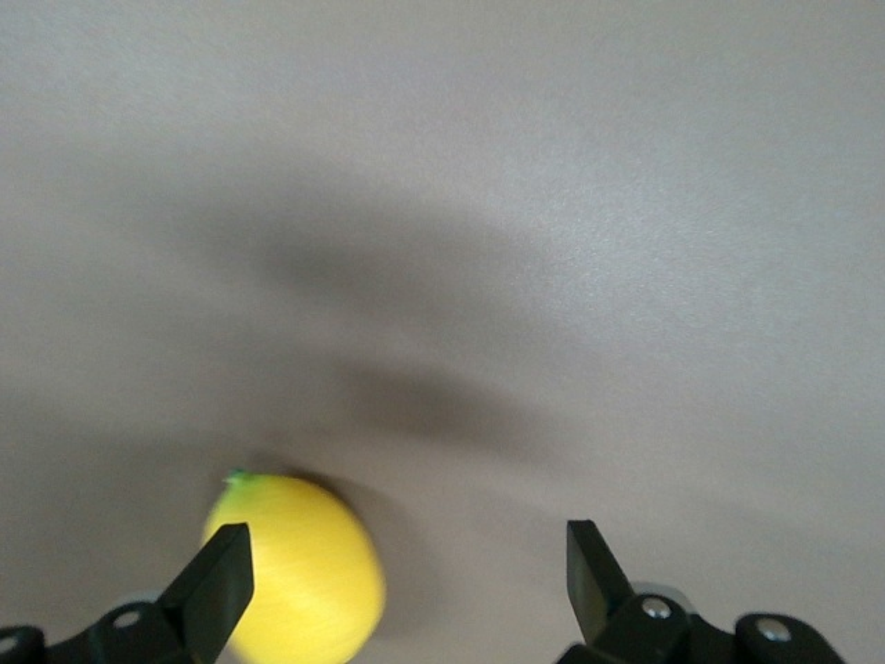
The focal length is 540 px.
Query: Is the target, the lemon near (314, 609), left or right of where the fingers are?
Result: left
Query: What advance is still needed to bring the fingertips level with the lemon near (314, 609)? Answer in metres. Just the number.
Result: 0.03
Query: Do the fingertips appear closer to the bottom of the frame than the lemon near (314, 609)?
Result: no
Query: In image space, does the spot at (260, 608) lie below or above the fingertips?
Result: below
